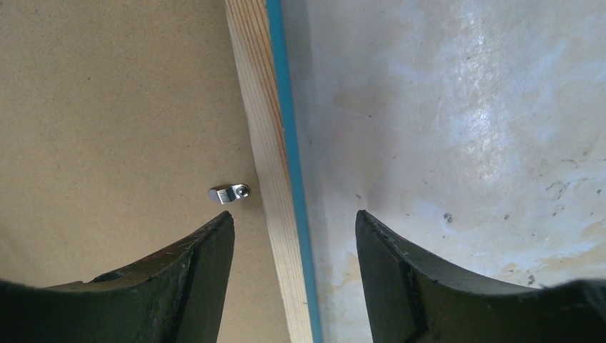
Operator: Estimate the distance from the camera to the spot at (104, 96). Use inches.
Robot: 5.9
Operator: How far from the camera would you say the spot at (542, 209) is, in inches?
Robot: 5.4
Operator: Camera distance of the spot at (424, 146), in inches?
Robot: 5.3
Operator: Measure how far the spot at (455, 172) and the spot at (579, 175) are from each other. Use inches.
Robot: 1.9
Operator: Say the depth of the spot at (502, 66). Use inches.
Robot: 4.6
